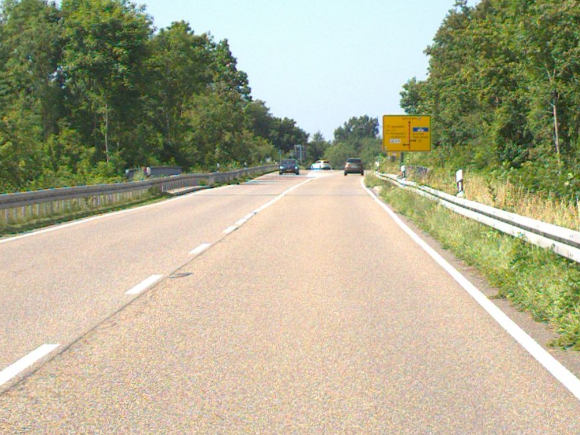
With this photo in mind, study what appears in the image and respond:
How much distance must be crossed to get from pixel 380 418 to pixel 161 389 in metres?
2.09

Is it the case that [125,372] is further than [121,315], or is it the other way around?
[121,315]

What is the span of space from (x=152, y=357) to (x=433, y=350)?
2.31 m

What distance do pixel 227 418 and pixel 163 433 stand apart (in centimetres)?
91

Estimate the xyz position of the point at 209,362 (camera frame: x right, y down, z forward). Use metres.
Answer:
(-0.59, 1.06, 17.50)

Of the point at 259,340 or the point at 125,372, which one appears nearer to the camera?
the point at 125,372

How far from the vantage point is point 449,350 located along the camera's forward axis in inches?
738

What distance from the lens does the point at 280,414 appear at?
1406 centimetres

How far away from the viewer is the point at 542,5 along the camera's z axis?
7544cm

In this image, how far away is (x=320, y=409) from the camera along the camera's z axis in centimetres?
1449

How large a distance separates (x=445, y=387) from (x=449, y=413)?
1.56 metres

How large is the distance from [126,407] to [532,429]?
2.60 meters

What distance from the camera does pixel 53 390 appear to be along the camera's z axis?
15.4m

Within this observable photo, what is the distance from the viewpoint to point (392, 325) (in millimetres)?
21422

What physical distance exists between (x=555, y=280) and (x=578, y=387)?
29.2ft

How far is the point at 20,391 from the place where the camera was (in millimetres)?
15499

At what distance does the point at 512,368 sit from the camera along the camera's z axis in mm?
17225

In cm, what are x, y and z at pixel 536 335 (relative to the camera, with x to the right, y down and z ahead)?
(211, 100, 2026)

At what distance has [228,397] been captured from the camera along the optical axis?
15070 mm

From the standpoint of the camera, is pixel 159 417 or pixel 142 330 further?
pixel 142 330

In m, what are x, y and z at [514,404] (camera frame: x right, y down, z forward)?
(1.39, 1.15, 14.64)

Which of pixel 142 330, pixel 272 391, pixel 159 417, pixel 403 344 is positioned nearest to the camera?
pixel 159 417

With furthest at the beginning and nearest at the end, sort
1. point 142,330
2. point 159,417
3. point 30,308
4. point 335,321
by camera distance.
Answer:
1. point 30,308
2. point 335,321
3. point 142,330
4. point 159,417
